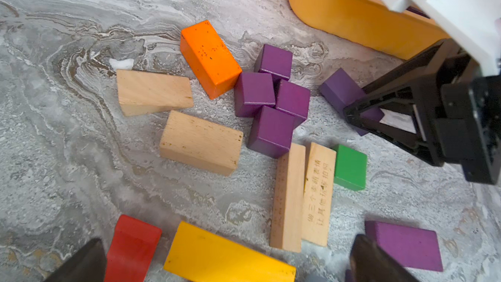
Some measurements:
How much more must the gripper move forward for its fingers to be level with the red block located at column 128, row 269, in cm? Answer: 3.9 cm.
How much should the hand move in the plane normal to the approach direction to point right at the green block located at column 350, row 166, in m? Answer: Right by 0.109 m / down by 0.059 m.
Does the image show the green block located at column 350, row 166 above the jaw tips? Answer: Yes.
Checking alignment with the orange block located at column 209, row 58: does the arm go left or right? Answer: Left.
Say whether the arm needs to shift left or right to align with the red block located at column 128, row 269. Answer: Left.
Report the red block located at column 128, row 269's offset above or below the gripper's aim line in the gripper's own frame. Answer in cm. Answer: Down by 7.6 cm.
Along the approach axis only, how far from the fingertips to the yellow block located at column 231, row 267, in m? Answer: 0.045 m.
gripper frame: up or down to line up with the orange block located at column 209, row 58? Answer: Up.
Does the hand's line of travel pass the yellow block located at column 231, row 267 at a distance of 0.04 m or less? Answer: No.
